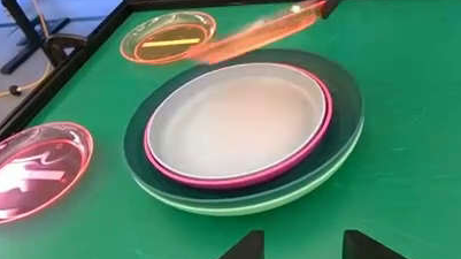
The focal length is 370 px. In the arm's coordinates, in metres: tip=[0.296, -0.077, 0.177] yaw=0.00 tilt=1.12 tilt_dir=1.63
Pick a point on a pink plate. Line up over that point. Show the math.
Pink plate: at (262, 175)
Where the gripper would land: below the image
Gap right in the image ≈ -0.030 m
Gap up in the image ≈ 0.157 m
Image right, in the arm's axes = (cos(yaw), sin(yaw)) = (cos(0.00), sin(0.00)) = (1.000, 0.000)
Image up, in the arm's axes = (-sin(yaw), cos(yaw)) = (0.000, 1.000)
Move = gap right × image right + gap up × image up = -0.030 × (1.000, 0.000) + 0.157 × (0.000, 1.000) = (-0.030, 0.157) m
New position = tip + move = (0.296, -0.077) + (-0.030, 0.157) = (0.266, 0.080) m
Distance to move = √((-0.030)² + 0.157²) = 0.160 m
Lined up before moving (within 0.02 m)? 0.160 ≥ 0.02, so no
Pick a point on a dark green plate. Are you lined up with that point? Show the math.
Dark green plate: at (186, 195)
Where the gripper would land: below the image
Gap right in the image ≈ -0.096 m
Gap up in the image ≈ 0.149 m
Image right, in the arm's axes = (cos(yaw), sin(yaw)) = (cos(0.00), sin(0.00)) = (1.000, 0.000)
Image up, in the arm's axes = (-sin(yaw), cos(yaw)) = (0.000, 1.000)
Move = gap right × image right + gap up × image up = -0.096 × (1.000, 0.000) + 0.149 × (0.000, 1.000) = (-0.096, 0.149) m
New position = tip + move = (0.296, -0.077) + (-0.096, 0.149) = (0.200, 0.072) m
Distance to move = √((-0.096)² + 0.149²) = 0.177 m
Lined up (within 0.02 m)? 0.177 ≥ 0.02, so no
